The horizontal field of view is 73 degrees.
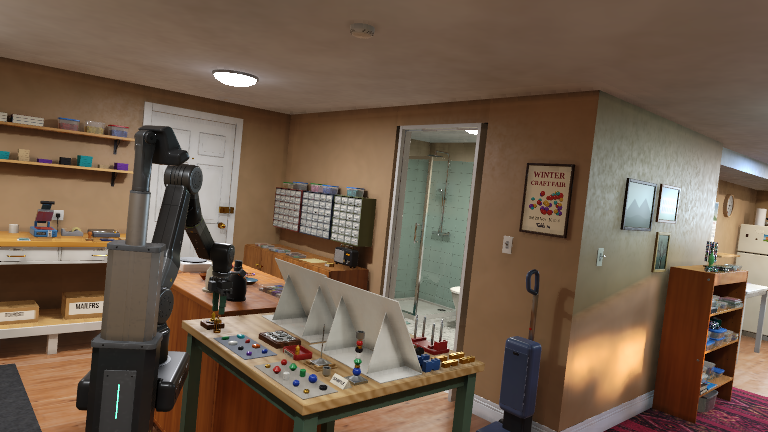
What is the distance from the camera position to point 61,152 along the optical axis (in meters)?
4.262

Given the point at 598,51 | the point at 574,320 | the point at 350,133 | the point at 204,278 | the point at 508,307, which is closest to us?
the point at 598,51

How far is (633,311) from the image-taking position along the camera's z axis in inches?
144.75

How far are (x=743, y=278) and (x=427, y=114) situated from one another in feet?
9.603

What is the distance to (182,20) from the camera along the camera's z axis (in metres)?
2.491

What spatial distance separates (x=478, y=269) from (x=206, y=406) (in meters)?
2.006

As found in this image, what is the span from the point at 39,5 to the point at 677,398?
15.602 feet

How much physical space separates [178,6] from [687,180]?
12.521 feet

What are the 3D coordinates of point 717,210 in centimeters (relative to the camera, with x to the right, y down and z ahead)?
(413.8, -6.8, 643.8)

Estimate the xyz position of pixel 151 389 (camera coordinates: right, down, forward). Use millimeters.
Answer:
(-640, 478, 1428)

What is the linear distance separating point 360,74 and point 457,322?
185.7 centimetres

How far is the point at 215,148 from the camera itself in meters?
5.096

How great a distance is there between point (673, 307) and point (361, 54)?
9.977ft

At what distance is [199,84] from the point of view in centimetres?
427.6

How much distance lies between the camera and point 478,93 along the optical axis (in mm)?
3491

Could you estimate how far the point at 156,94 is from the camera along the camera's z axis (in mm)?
4698

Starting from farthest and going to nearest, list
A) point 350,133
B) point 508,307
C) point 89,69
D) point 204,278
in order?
point 350,133, point 89,69, point 508,307, point 204,278

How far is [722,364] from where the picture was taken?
4.425m

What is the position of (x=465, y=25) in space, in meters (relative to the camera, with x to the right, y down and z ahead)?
(0.337, -0.788, 2.146)

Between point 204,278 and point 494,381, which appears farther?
point 494,381

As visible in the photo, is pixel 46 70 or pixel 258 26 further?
pixel 46 70

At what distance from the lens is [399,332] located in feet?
5.802
